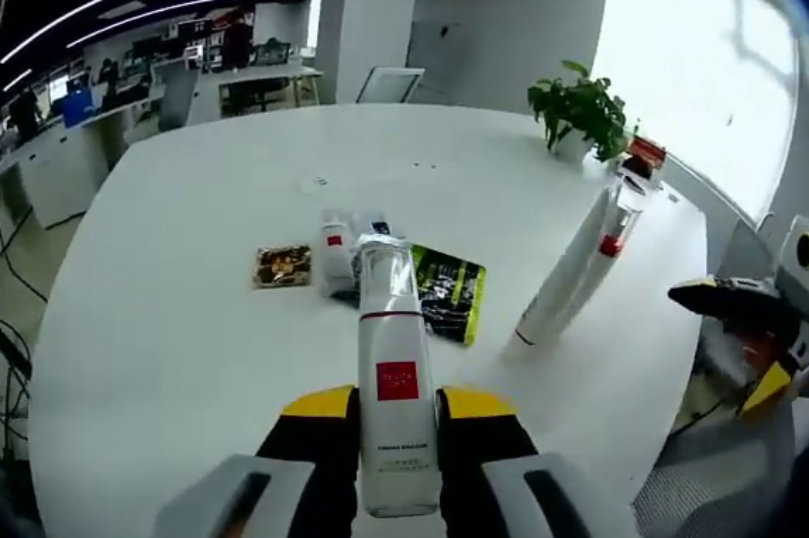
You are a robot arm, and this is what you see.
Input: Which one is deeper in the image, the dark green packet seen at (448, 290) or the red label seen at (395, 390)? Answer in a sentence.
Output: Ranking the red label seen at (395, 390) and the dark green packet seen at (448, 290) by depth, the farther comes out as the dark green packet.
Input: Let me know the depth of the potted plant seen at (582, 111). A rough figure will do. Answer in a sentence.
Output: Measured from the camera, the potted plant seen at (582, 111) is 69 cm away.
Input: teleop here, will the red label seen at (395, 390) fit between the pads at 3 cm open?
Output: yes
